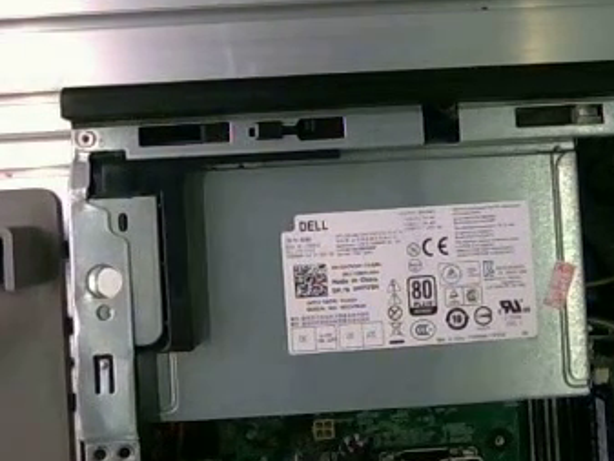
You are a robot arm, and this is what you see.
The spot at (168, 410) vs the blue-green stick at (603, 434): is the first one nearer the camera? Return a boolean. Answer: True
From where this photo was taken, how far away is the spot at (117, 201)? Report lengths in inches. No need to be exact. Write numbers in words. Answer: Eight inches.
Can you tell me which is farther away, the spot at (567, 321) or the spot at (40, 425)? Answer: The spot at (40, 425).
